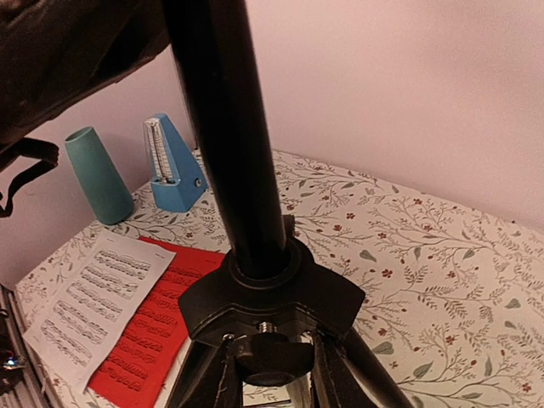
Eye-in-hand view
Prompt: how far r the fingers from the leg seen at x=369, y=371
In mm, please.
Response: 42 millimetres

Prompt: Where's the black shaft seen at x=210, y=36 relative to the claw, left or right?
Response: left

